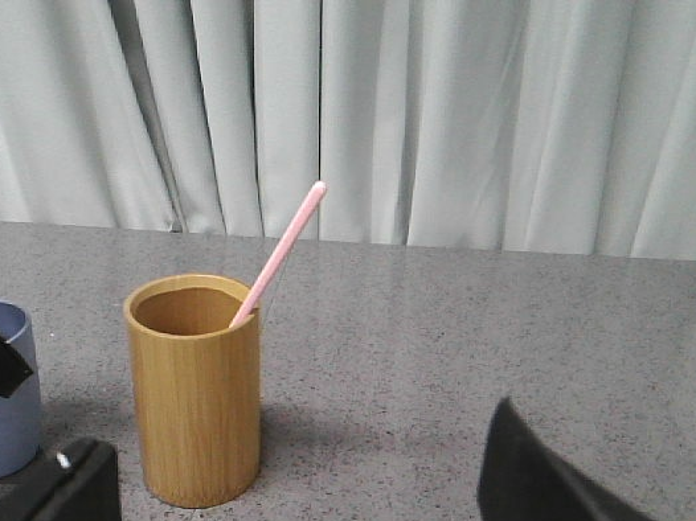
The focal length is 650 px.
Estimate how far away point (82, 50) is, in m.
0.770
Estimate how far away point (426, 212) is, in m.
0.776
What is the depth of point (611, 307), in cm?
66.0
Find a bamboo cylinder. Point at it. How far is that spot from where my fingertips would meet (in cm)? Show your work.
Where the fingertips would meet: at (299, 480), depth ~ 11.7 cm
Bamboo cylinder: at (195, 364), depth ~ 36.7 cm
Forward = object depth - fingertip depth = 36.7 - 11.7 = 25.0 cm
Right of the fingertips ~ -5.2 cm
Down from the fingertips ~ 0.3 cm
Total distance = sqrt(forward**2 + right**2 + down**2) = sqrt(25.0**2 + (-5.2)**2 + 0.3**2) = 25.5 cm
